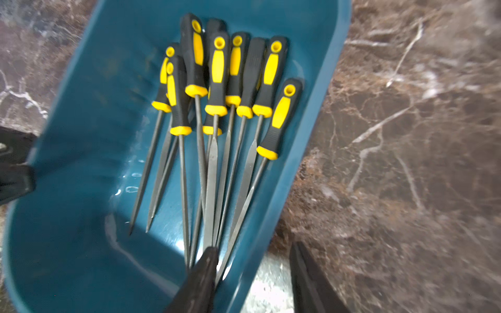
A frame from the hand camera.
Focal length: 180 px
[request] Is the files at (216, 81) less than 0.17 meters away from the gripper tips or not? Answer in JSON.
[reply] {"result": true}
